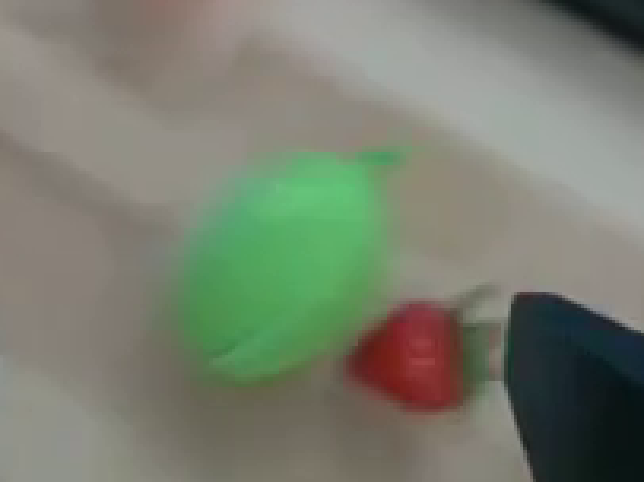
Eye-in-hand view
how much farther the point at (471, 337) is than the point at (636, 372): 20.6 cm
range to the point at (566, 36): 34.7 cm
depth at the point at (306, 1): 34.2 cm
d(the point at (566, 36), the point at (471, 337)): 11.3 cm
distance between the point at (188, 350) and the point at (176, 432): 2.5 cm
depth to the point at (176, 432): 30.8 cm
distance camera to the point at (188, 350): 31.3 cm
range to the point at (245, 128): 33.0 cm
